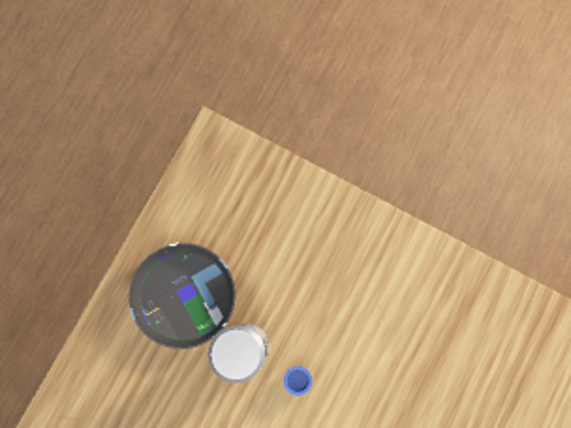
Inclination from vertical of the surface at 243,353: 90°
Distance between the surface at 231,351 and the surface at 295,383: 148 mm
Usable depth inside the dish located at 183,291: 17 mm
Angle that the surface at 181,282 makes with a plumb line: 90°
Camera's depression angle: 81°
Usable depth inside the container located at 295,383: 16 mm
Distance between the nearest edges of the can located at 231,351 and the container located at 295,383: 26 mm
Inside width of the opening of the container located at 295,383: 24 mm
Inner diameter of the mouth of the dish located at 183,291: 113 mm
